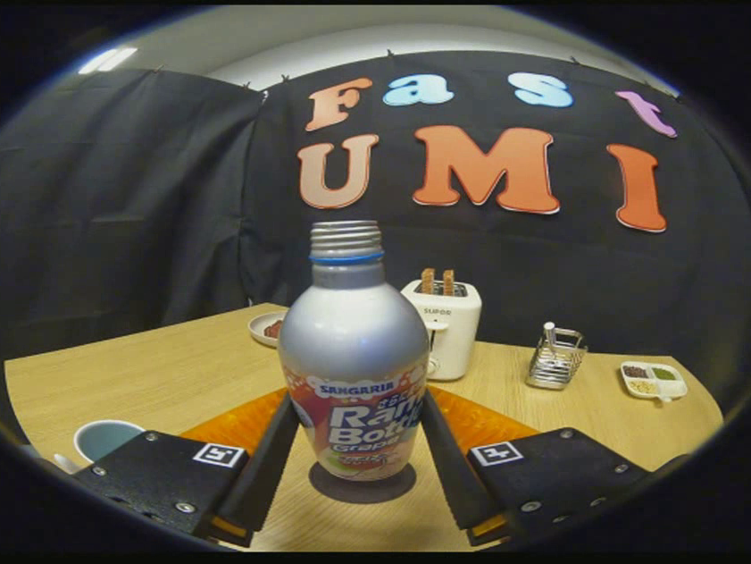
Query: Could you tell me whether the silver bottle at <352, 341> would fit into a gap 10 centimetres wide? (Y/N)
Result: Y
Query: Which object, the silver bottle at <352, 341> or the white toaster at <449, 328>, has more distance to the camera? Tell me briefly.
Result: The farther one is the white toaster.
Query: Which is at less depth: the wooden table at <156, 372> or the small plate at <265, 321>? Tell me briefly.
Result: Going with the wooden table.
